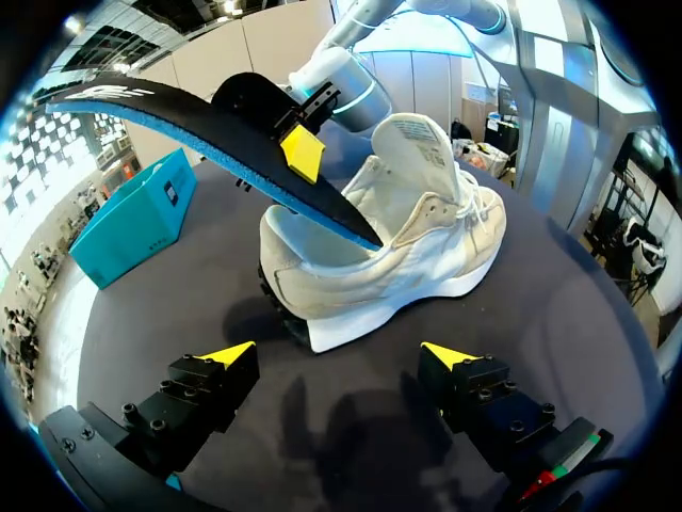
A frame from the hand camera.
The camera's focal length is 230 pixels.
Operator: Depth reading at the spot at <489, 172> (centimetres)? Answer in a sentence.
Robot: From the lens, the spot at <489, 172> is about 167.7 cm away.
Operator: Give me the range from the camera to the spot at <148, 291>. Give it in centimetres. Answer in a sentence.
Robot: Judging by eye, the spot at <148, 291> is 28.6 cm from the camera.
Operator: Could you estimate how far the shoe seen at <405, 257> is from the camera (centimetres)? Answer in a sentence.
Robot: Measured from the camera, the shoe seen at <405, 257> is 14.9 cm away.
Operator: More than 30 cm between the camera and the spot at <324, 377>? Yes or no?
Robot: no
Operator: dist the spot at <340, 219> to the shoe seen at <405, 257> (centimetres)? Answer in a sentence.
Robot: The vector from the spot at <340, 219> to the shoe seen at <405, 257> has a length of 5.6 cm.
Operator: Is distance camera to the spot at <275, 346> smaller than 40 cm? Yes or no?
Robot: yes
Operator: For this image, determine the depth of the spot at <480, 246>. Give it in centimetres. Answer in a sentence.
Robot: From where the picture was taken, the spot at <480, 246> is about 19.0 cm away.
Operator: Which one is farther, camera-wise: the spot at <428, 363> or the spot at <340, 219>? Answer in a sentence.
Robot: Ranking the spot at <428, 363> and the spot at <340, 219> by depth, the farther comes out as the spot at <340, 219>.
